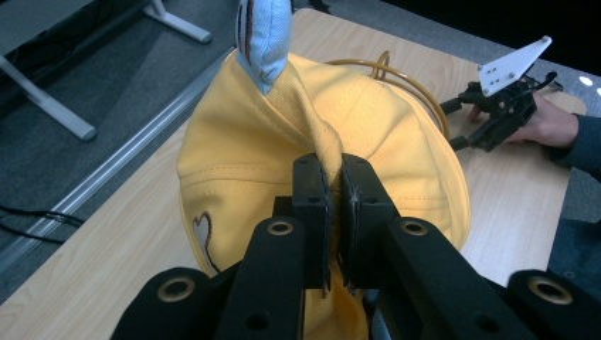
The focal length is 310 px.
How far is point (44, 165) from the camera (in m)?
1.26
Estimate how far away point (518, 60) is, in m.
0.40
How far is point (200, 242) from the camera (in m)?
0.14
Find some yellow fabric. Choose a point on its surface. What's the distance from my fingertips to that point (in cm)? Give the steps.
Where the fingertips would meet: pixel (326, 190), depth ≈ 11.4 cm
Yellow fabric: pixel (328, 112), depth ≈ 14.0 cm
Forward = object depth - fingertip depth = 14.0 - 11.4 = 2.6 cm
Right of the fingertips ≈ 0.3 cm
Down from the fingertips ≈ -3.4 cm
Distance = √(forward² + right² + down²) = √(2.6² + 0.3² + (-3.4)²) = 4.3 cm
